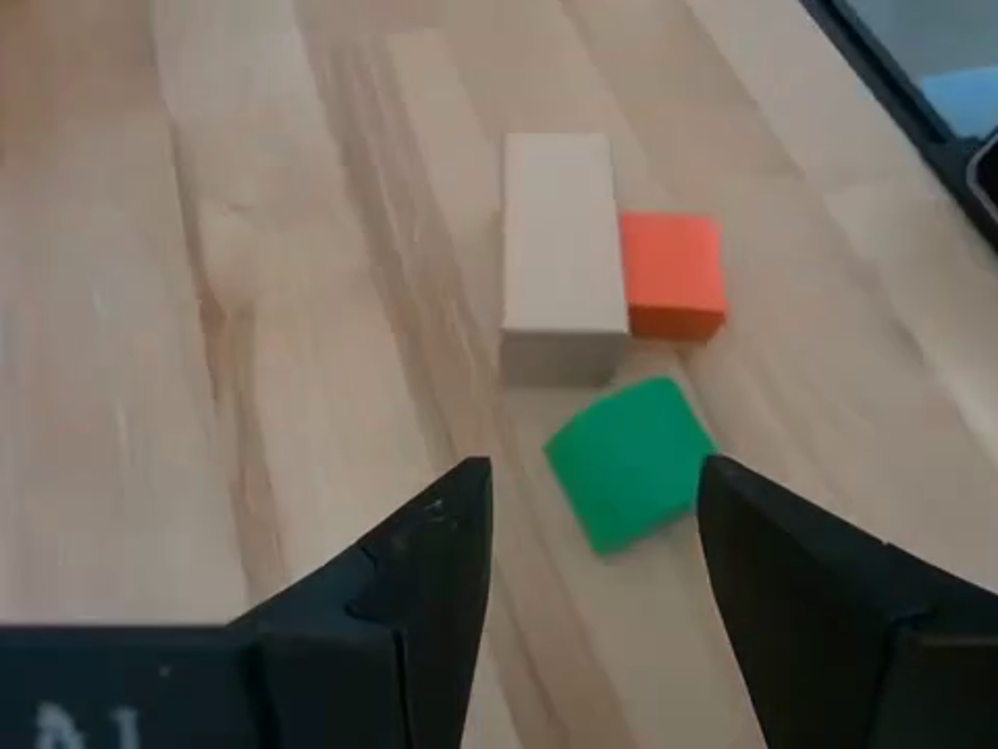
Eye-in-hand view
**Question:** Tell me the move, in the camera's own directions (left/right, up/down, forward/back), that brings the plain tan wooden block at 562,323 to where the green block at 633,446 is. No need to be exact.
**Answer:** Right: 2 cm / down: 3 cm / back: 0 cm.

**Question:** Does the plain tan wooden block at 562,323 measure narrower than 6 cm? True or false?
**Answer:** True.

**Question:** With the gripper camera view in mind, would the green block at 633,446 be wider than 2.3 cm? True or false?
**Answer:** True.

